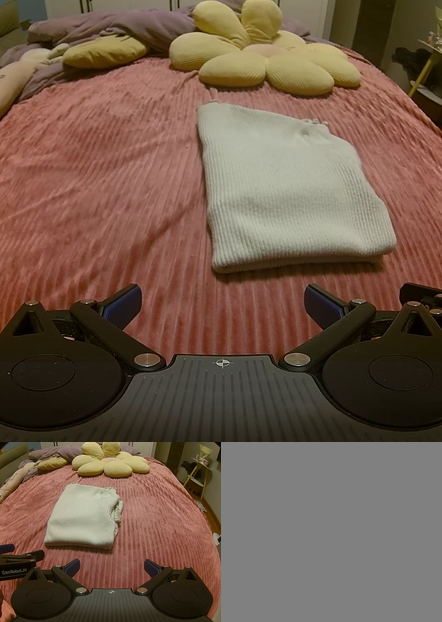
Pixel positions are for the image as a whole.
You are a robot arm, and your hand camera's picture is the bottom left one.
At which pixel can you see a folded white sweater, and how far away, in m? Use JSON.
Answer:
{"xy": [83, 517], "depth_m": 0.251}

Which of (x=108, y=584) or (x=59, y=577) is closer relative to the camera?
(x=59, y=577)

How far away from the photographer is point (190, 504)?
1.206 feet

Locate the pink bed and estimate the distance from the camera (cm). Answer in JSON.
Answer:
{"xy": [159, 519], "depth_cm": 30.1}

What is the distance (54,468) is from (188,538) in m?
0.971

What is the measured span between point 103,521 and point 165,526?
0.187 metres

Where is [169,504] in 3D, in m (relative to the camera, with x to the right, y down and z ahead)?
(0.238, -0.128, 0.359)

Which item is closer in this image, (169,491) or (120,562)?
(120,562)

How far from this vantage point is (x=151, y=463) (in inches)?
27.50

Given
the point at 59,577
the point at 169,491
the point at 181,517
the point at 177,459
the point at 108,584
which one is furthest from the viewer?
the point at 177,459

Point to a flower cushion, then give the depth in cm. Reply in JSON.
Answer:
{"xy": [109, 463], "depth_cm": 48.1}

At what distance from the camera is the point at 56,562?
22.0 cm

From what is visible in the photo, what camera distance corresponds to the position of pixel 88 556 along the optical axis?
9.29 inches

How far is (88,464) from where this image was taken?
0.471 m

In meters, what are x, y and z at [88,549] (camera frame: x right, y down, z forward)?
(-0.055, 0.033, 0.245)

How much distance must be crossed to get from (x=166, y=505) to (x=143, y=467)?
1.058ft

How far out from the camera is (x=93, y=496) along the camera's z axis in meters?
0.346

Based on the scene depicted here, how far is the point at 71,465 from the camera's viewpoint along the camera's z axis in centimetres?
64.4

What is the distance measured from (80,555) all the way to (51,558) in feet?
0.260

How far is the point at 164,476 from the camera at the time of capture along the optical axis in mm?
497
